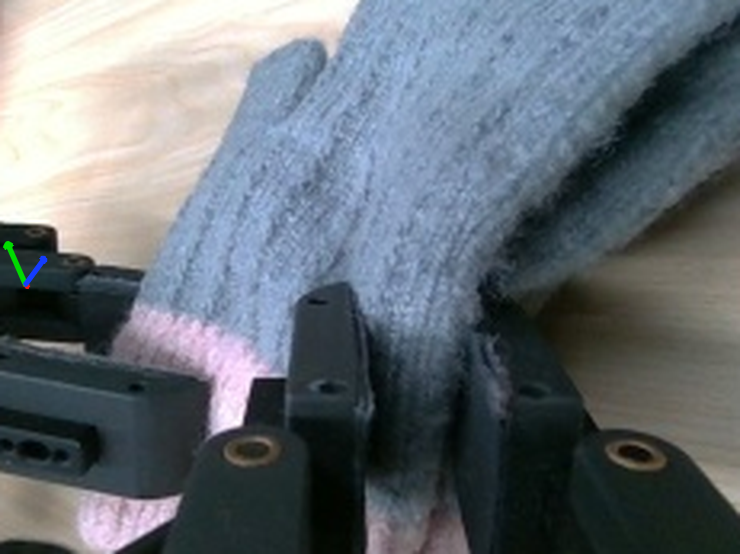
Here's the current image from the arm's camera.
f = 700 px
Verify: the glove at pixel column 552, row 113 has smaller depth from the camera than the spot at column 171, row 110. Yes.
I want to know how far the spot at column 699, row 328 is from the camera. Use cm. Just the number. 11.0
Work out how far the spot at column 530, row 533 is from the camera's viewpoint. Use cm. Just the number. 7.5
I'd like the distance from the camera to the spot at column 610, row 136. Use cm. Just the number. 9.1
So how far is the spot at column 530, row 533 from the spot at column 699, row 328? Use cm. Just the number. 5.3
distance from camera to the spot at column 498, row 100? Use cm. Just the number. 9.0
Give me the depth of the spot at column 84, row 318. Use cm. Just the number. 16.4
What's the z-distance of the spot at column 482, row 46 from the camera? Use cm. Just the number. 9.5
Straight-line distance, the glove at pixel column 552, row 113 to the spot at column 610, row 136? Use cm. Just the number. 1.1
